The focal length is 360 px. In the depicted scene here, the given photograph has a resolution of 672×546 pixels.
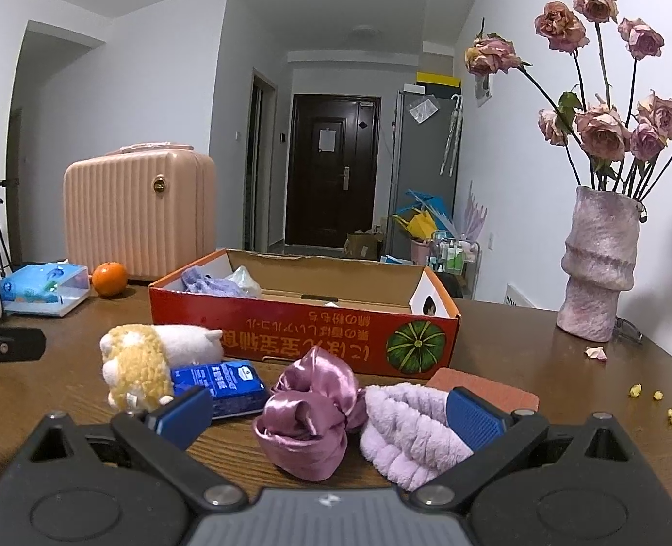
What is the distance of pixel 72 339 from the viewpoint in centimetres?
36.2

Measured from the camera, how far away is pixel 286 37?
3702 mm

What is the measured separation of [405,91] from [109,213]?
9.372 ft

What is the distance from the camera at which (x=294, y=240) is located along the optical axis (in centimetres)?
507.9

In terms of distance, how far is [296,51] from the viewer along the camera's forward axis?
4.12 metres

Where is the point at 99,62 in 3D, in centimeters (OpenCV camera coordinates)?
(-229.1, -214.4, 253.3)

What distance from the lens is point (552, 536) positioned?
37mm

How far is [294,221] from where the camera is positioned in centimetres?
500.7

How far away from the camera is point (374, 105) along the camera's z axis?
4.50 m

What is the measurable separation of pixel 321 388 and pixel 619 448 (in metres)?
0.20

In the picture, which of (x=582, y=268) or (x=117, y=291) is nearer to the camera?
(x=582, y=268)

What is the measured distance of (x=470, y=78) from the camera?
2.40 m

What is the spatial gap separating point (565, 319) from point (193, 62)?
3.12 meters

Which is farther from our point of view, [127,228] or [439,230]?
[439,230]

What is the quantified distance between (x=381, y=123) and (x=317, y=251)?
6.388 feet

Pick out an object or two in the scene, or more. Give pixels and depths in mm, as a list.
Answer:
- satin scrunchie [308,413]: 200 mm
- orange box [303,328]: 348 mm

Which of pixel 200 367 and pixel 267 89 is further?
pixel 267 89

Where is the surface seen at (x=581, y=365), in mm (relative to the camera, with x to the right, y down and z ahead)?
(333, 117, 395)
